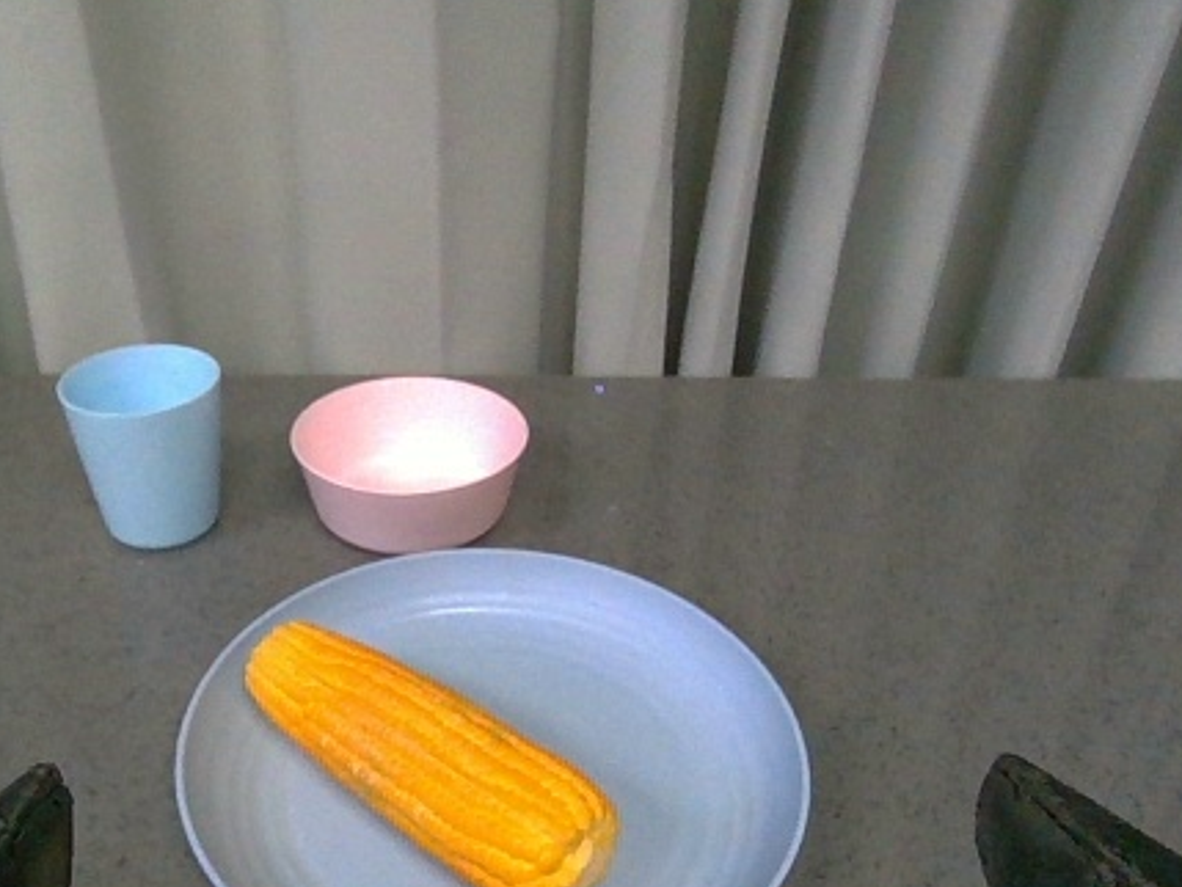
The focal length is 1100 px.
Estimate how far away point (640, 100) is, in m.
0.602
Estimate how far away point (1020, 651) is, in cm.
48.8
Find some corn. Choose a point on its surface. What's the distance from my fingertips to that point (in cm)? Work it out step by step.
Where the fingertips would meet: at (516, 791), depth ≈ 10.0 cm
Corn: at (505, 814), depth ≈ 35.0 cm
Forward = object depth − fingertip depth = 35.0 − 10.0 = 25.0 cm
Right of the fingertips ≈ 1.6 cm
Down from the fingertips ≈ 6.3 cm
Straight-line distance = √(forward² + right² + down²) = √(25.0² + 1.6² + 6.3²) = 25.8 cm
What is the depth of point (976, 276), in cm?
71.2
